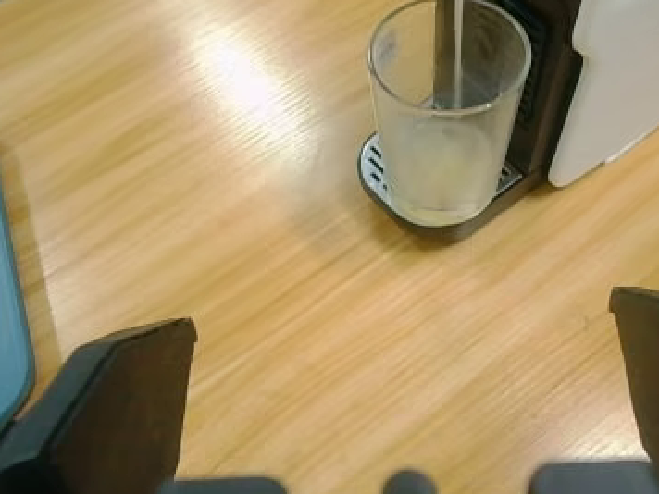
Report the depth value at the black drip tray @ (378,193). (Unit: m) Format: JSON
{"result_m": 0.329}

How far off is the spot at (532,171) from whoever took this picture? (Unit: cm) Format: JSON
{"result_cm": 32.4}

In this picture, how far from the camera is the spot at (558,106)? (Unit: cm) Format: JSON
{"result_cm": 28.8}

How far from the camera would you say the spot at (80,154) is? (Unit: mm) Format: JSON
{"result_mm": 407}

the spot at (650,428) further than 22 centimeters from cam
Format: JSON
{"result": false}

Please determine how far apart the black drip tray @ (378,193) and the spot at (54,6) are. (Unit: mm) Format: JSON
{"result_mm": 329}

